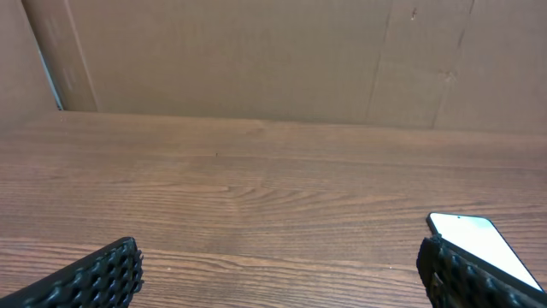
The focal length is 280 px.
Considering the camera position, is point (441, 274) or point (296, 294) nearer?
point (441, 274)

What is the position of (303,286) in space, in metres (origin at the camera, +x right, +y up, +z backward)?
(0.029, -0.129, -0.271)

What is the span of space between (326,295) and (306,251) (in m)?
0.05

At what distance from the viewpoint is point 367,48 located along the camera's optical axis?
54.2 centimetres

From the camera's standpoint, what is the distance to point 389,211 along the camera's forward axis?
1.211 feet

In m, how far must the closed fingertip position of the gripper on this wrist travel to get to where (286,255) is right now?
0.22

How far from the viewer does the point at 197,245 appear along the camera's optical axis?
0.31 meters

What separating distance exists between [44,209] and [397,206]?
46.6cm

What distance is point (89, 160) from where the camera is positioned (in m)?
0.46

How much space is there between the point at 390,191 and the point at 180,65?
1.592 feet

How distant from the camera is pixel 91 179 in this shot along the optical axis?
41.4 centimetres

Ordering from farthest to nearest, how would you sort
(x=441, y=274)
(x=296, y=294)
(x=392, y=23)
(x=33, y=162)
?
(x=392, y=23) > (x=33, y=162) > (x=296, y=294) > (x=441, y=274)

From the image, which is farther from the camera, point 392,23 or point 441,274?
point 392,23

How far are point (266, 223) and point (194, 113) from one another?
0.40 metres

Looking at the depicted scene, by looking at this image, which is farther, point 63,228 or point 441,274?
point 63,228

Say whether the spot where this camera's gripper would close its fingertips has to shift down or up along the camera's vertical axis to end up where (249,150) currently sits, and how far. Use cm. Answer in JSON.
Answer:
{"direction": "up", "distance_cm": 4.2}

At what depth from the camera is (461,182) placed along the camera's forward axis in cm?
43.0

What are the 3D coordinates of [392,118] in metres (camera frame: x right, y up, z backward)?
(0.259, 0.079, -0.606)

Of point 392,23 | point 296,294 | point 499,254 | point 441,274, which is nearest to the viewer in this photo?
point 441,274

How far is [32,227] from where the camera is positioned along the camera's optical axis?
1.081 ft

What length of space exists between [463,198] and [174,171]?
43.2cm

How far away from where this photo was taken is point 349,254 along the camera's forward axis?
0.31 meters

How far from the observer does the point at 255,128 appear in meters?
0.58

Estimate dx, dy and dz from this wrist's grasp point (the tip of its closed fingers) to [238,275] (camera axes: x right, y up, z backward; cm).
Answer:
(-3.6, -8.8, -18.5)

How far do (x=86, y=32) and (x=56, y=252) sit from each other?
19.62 inches

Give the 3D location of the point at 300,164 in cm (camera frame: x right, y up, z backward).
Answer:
(4.3, -1.7, -46.4)

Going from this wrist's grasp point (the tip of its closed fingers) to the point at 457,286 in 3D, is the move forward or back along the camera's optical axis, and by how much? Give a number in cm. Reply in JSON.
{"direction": "back", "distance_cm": 2.1}
